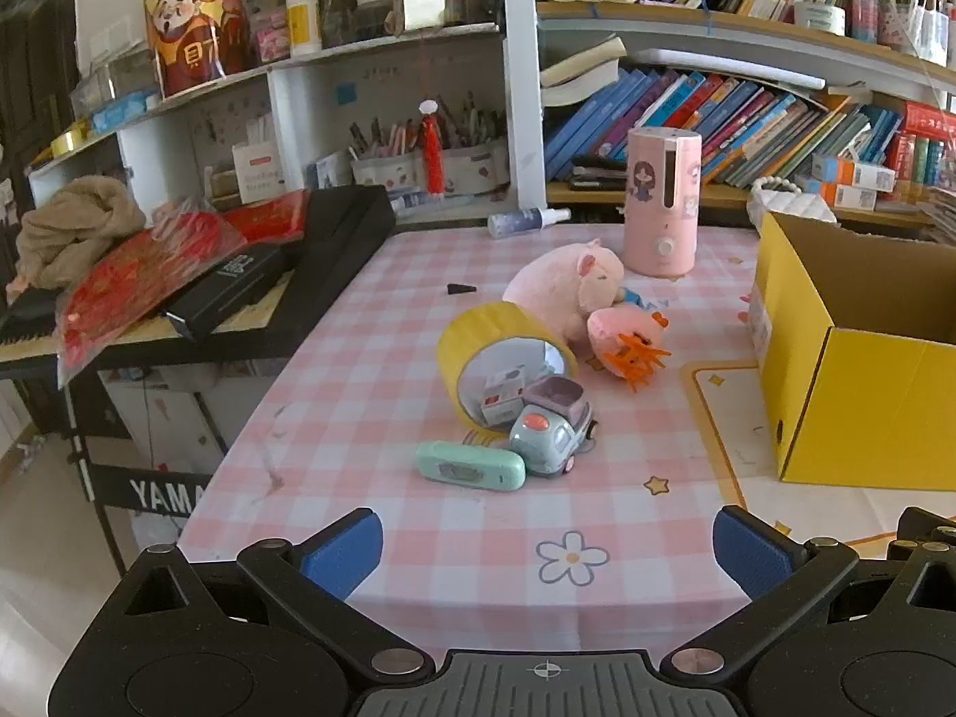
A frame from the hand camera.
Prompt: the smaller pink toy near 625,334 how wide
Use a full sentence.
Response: In reality, the smaller pink toy near 625,334 is 2.5 inches wide.

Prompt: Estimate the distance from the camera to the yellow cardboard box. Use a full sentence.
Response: From the lens, the yellow cardboard box is about 9.5 inches away.

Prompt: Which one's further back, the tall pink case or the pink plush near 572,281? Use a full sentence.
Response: Measured from the camera, the farther of the tall pink case and the pink plush near 572,281 is the tall pink case.

